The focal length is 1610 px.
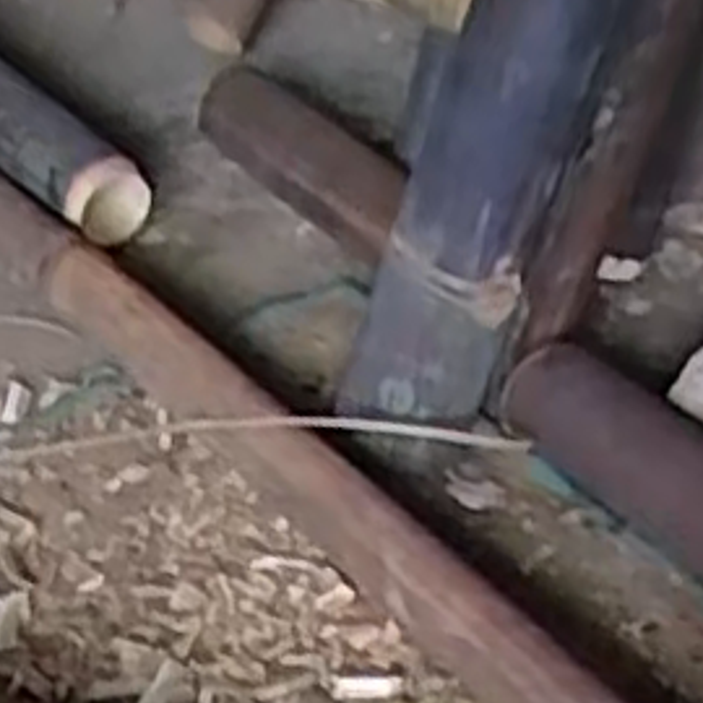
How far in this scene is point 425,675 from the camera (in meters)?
0.70

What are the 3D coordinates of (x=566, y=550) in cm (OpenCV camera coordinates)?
(10.1, 9.4, 75.4)

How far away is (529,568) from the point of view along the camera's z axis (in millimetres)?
743

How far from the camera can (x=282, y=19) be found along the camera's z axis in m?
1.24

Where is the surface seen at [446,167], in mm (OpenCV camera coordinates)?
(43, -84, 741)

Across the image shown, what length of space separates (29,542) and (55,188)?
259mm

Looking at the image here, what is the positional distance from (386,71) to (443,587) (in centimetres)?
57.1

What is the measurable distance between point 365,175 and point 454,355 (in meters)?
0.18

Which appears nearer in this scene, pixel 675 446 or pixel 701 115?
pixel 675 446

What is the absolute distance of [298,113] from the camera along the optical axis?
963mm

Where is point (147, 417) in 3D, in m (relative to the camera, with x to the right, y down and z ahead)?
(-0.107, 0.035, 0.836)

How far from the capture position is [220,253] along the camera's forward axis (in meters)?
0.98

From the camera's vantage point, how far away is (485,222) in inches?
28.87

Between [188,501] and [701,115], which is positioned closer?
[188,501]

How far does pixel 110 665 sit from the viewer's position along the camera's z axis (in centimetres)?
71.4

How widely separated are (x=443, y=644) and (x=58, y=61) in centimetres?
64.3

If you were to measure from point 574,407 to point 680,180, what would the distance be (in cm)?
20.2

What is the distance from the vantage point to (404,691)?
69.7 cm

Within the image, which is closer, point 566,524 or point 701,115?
point 566,524

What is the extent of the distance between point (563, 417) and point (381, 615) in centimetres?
13.3

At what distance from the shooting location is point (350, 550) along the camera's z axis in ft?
2.41
